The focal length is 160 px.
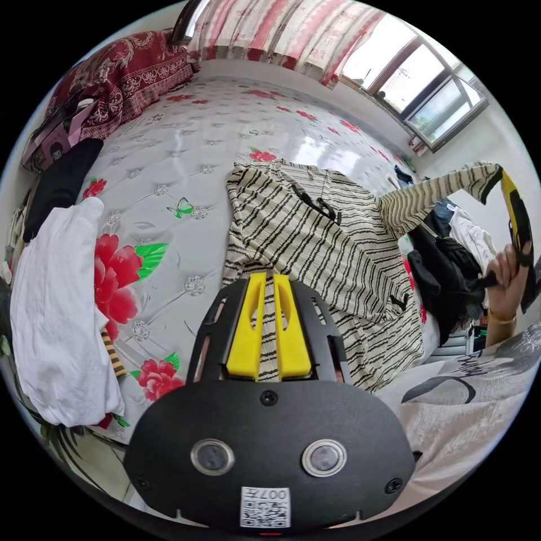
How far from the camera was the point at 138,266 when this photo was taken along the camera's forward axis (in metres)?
0.222

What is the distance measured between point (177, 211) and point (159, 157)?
0.759 feet

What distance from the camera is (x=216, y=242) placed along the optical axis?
279 millimetres

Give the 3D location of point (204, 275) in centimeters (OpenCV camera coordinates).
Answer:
(-11.4, 0.1, 25.8)

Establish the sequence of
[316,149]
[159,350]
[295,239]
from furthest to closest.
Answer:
[316,149] > [295,239] > [159,350]

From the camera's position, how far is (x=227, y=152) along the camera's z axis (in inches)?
14.46

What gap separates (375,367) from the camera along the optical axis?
0.289 meters

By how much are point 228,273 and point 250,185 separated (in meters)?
0.212

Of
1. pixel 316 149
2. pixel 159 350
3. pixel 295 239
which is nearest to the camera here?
pixel 159 350

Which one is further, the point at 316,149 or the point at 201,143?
the point at 316,149

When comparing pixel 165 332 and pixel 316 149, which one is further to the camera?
pixel 316 149

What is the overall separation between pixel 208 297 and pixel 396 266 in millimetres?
546

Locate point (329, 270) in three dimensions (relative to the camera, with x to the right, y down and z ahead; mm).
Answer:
(124, -11, 323)

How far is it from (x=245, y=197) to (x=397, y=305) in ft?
1.569

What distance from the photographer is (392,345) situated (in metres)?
0.328

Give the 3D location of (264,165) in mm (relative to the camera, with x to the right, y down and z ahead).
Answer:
(-21, -297, 370)

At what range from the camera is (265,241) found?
294mm

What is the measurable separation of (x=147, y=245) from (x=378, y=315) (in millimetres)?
523

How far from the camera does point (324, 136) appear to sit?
61.1 centimetres

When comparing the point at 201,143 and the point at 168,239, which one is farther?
the point at 201,143

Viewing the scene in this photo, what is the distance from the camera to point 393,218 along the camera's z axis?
42.0cm

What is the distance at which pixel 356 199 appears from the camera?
454mm

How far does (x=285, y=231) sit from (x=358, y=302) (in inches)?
8.79
